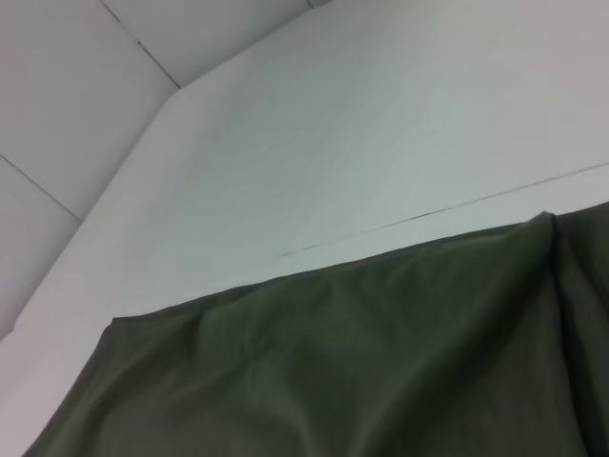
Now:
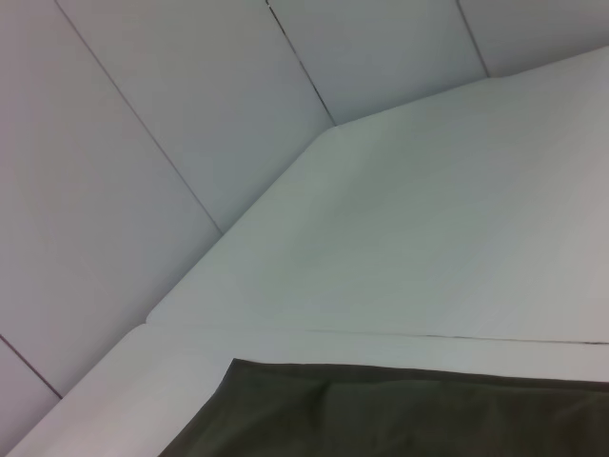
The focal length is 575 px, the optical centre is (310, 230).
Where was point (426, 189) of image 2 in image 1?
[268, 124]
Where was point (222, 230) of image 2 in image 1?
[80, 218]
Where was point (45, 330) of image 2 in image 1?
out of view
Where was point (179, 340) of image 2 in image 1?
[48, 336]
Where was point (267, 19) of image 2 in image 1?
out of view
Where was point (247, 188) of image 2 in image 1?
[99, 168]
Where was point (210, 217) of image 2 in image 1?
[64, 207]
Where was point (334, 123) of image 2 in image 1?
[178, 86]
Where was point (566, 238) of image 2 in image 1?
[390, 133]
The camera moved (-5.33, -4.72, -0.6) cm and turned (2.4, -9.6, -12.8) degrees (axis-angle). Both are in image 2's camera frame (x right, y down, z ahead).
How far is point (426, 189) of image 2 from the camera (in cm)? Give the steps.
Same point in image 1: (268, 124)
Lens distortion: small
Without the rotation = (268, 124) rotated by (-2.4, 9.6, 12.8) degrees = (386, 152)
Disparity in x = 386 − 426 = -40 px
Pixels from centre = 386 − 310 = 76 px
Depth = (focal length × move right − pixels from centre × move ahead) ÷ disparity = (575 × (-5.33) − 76 × (-0.6)) ÷ (-40) = (-3064.75 − (-45.6)) ÷ (-40) = -3019.15 ÷ (-40) = 75.5 cm
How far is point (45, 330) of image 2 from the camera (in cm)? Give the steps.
Same point in image 1: out of view, so can't triangulate
Depth ≈ 85.9 cm
